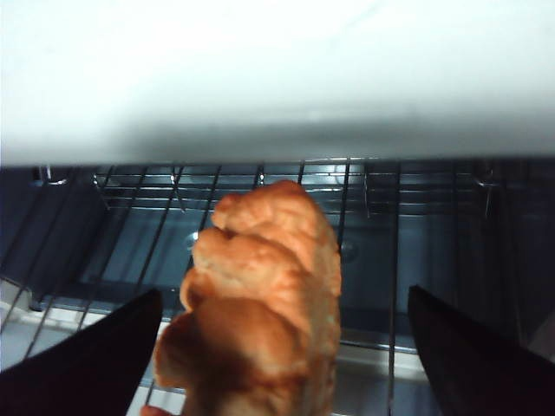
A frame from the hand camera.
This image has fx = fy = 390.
Looking through the camera, the bread near 251,347 is about 93 millimetres away.
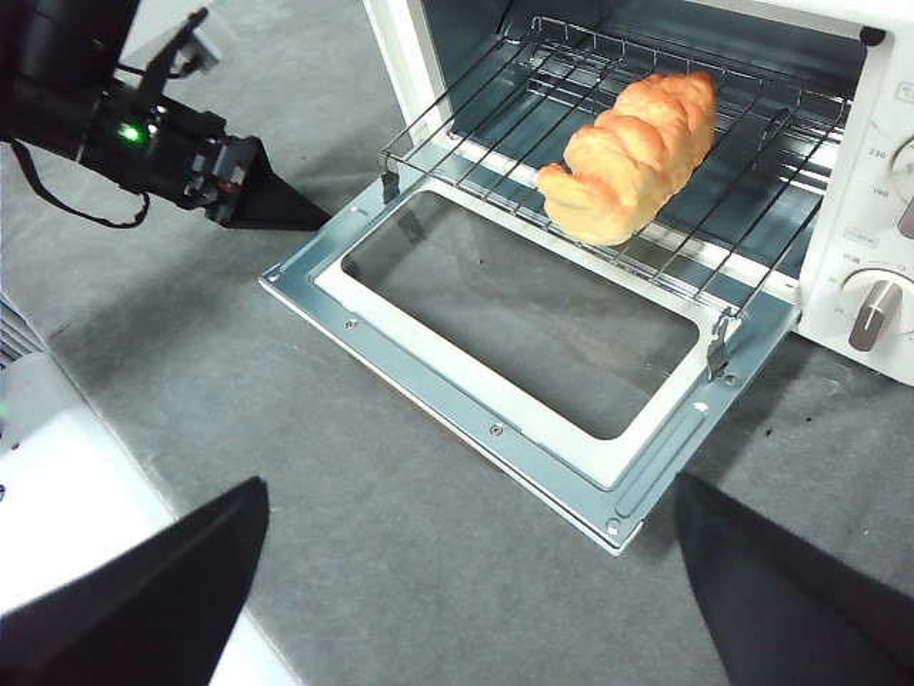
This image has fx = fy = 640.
Looking through the camera, the bread near 643,149 is about 325 millimetres away.
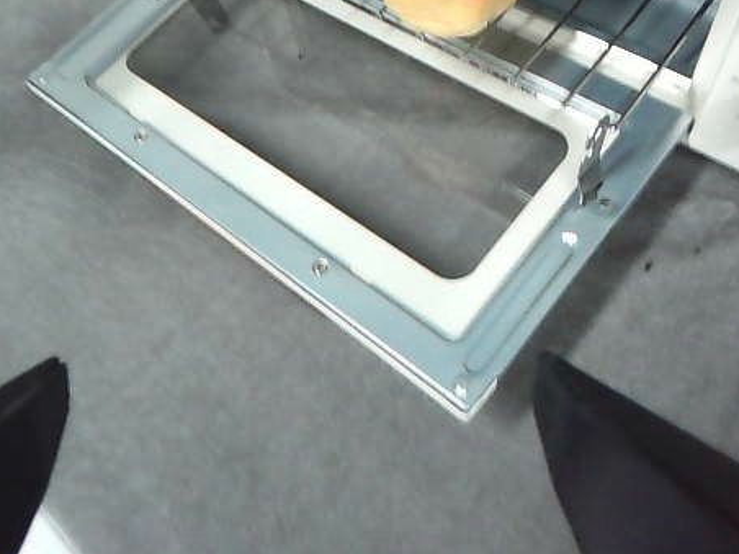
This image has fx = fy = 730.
Looking through the camera, the oven near 424,180 is about 378 millimetres away.
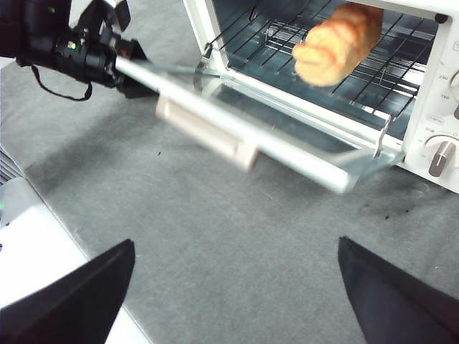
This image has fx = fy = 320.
Looking through the camera, the bread near 338,43 is about 319 millimetres away.
